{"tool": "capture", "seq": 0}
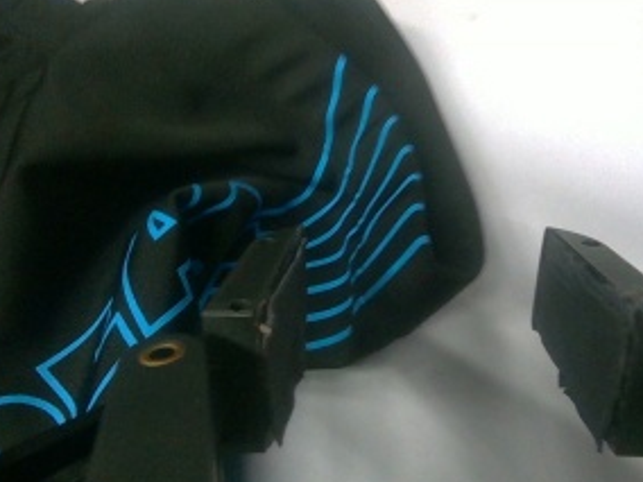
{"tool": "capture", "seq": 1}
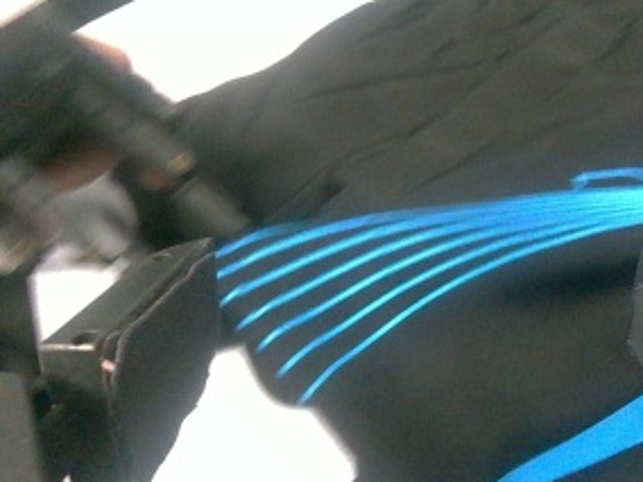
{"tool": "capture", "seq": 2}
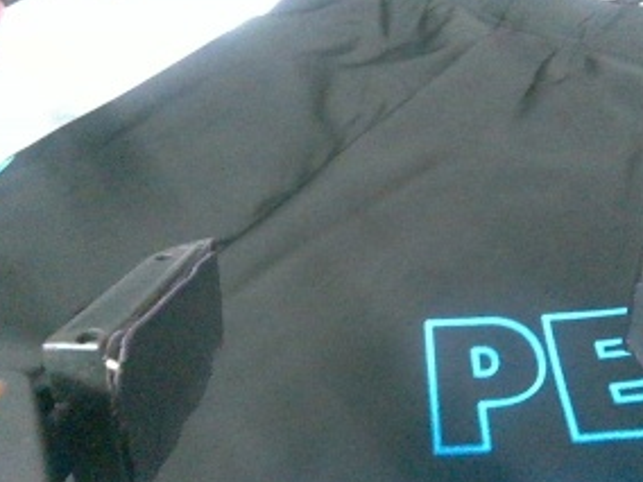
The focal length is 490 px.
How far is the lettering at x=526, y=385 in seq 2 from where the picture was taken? 0.126 metres
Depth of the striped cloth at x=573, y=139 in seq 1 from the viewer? 0.214 metres
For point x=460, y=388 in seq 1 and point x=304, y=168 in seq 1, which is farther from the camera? point x=304, y=168 in seq 1
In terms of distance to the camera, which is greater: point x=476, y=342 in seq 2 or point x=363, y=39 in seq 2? point x=363, y=39 in seq 2
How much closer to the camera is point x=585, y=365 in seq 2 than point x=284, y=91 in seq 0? 0.037 metres
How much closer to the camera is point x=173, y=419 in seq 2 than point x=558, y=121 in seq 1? 0.148 metres
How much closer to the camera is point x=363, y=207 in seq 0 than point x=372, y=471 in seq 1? 0.035 metres
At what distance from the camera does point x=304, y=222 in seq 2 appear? 0.184 metres
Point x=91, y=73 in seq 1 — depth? 0.197 metres
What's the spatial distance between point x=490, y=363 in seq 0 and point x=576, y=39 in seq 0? 0.107 metres
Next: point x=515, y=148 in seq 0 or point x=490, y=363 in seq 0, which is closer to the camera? point x=490, y=363 in seq 0
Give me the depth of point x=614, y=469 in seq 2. 0.108 metres
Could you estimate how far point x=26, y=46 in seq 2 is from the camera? 0.378 metres
